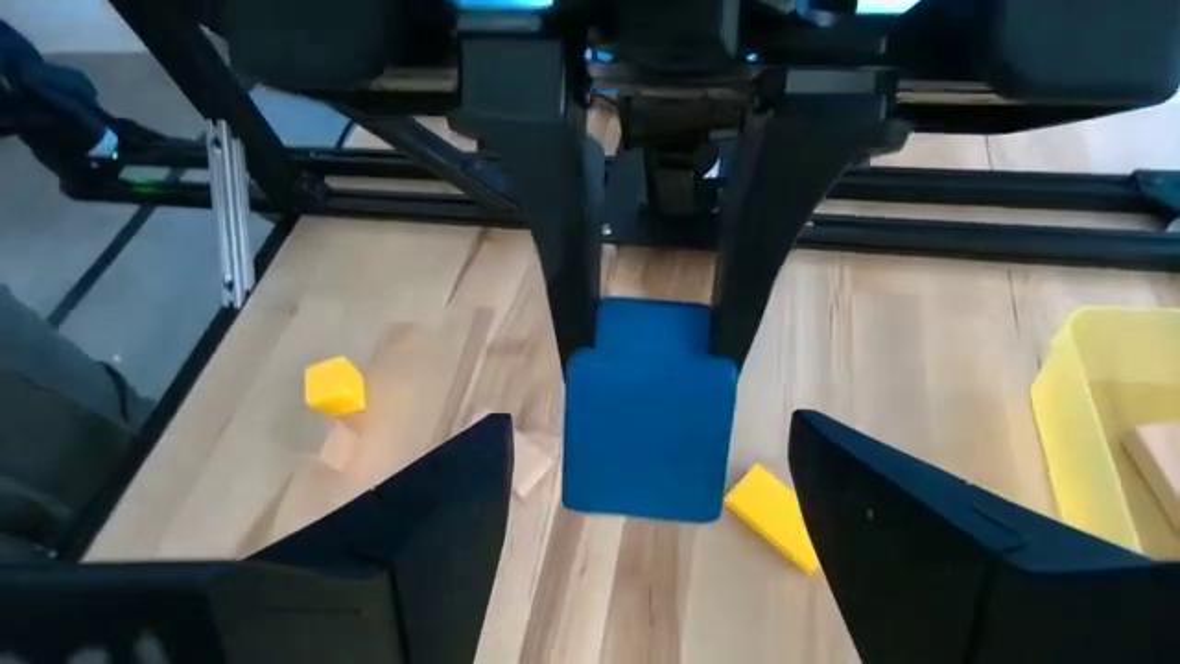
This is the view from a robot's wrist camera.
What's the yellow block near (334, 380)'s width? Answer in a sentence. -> The true width of the yellow block near (334, 380) is 39 millimetres.
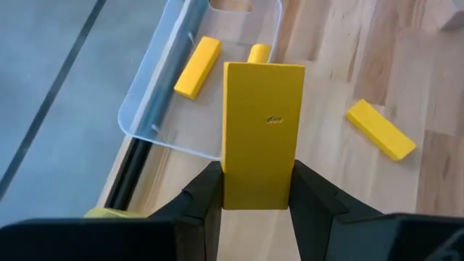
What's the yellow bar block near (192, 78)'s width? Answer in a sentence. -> The true width of the yellow bar block near (192, 78) is 31 millimetres.
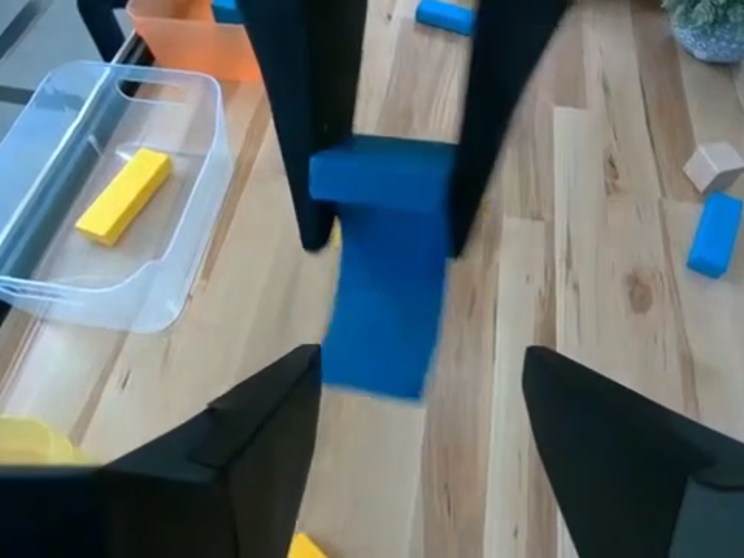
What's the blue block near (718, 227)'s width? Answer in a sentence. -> The true width of the blue block near (718, 227) is 30 millimetres.
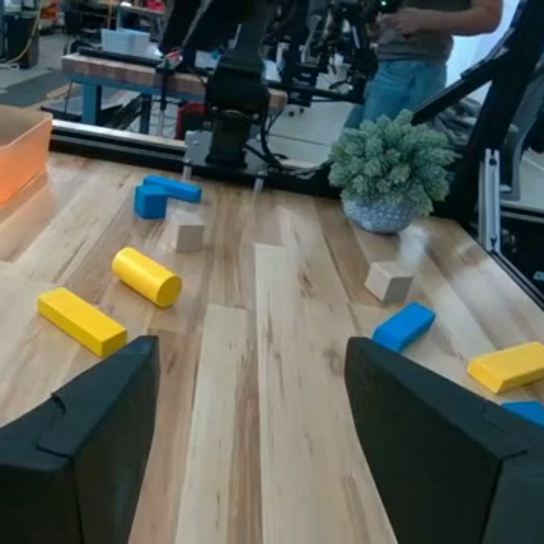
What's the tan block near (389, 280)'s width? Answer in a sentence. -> The true width of the tan block near (389, 280) is 42 millimetres.
